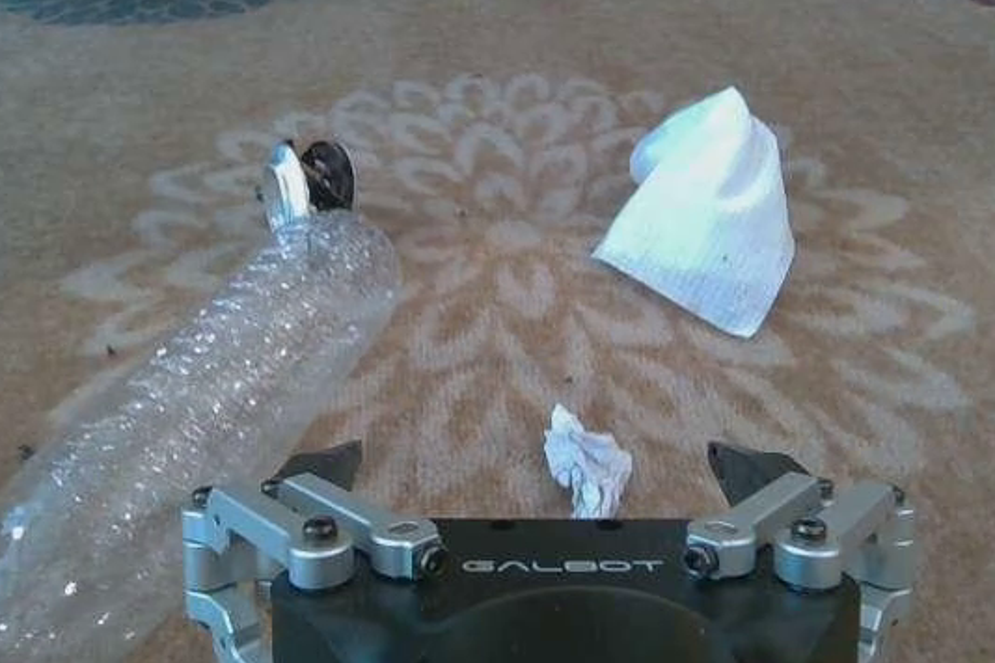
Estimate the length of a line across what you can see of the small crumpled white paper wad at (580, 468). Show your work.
Actual span ≈ 3.5 cm
Edge pixels: (543, 445), (622, 494)
Apparent span = √((622 - 543)² + (494 - 445)²) = 93 px
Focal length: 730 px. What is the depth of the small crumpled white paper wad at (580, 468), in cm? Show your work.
Depth = focal length × actual span / apparent span = 730 × 3.5 / 93 = 27.5 cm
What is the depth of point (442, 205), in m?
0.429
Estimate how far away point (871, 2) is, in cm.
71.2
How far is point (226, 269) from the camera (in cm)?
38.3
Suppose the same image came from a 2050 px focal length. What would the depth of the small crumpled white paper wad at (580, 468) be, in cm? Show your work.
Depth = focal length × actual span / apparent span = 2050 × 3.5 / 93 = 77.2 cm
